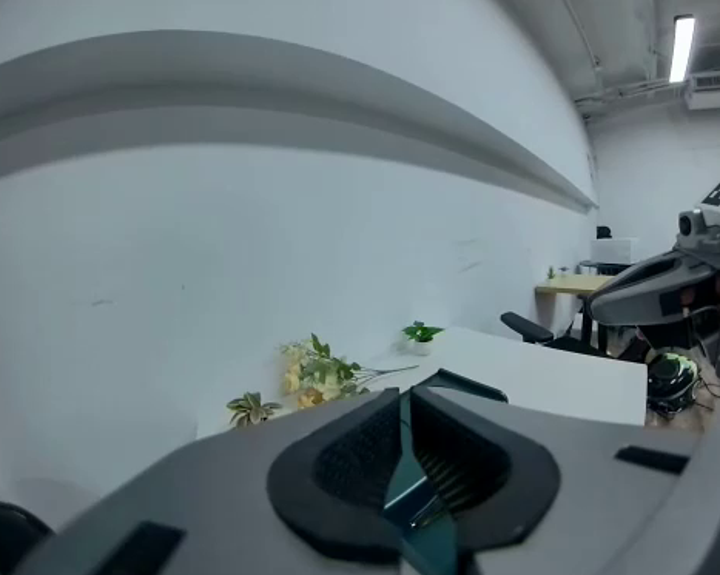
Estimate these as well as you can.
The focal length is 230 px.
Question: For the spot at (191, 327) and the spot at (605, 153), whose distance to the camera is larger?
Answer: The more distant is the spot at (605, 153).

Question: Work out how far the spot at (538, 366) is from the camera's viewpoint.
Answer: About 0.43 m.

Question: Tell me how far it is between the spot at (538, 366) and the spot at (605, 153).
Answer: Close to 4.20 m.

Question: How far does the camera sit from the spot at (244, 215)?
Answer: The camera is 0.46 m from the spot at (244, 215).

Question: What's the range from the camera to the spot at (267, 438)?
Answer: 0.07 m, roughly.

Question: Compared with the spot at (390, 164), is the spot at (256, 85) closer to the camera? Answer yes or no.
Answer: yes

